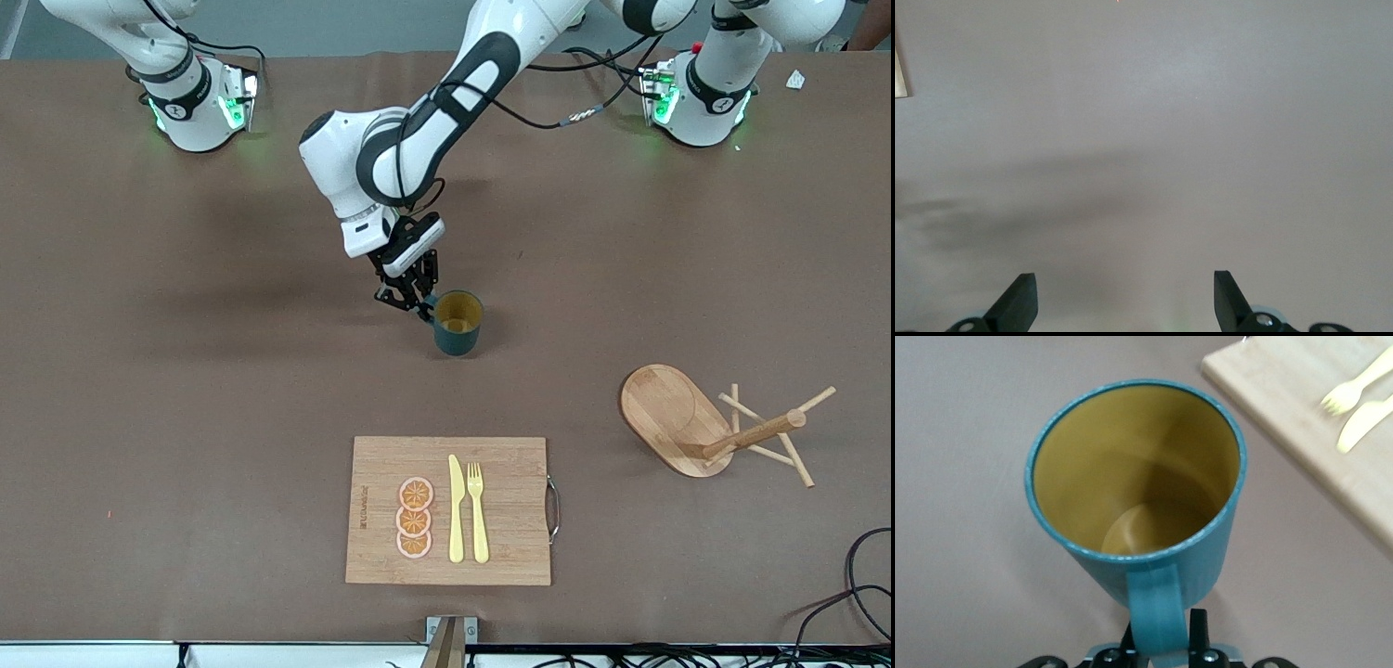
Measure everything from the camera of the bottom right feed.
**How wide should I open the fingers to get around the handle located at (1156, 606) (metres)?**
About 0.018 m across.

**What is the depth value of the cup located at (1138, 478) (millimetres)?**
About 201 mm.

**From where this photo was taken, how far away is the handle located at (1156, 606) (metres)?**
Estimated at 0.116 m.

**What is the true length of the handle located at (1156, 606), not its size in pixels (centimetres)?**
About 2.9 cm, I think.

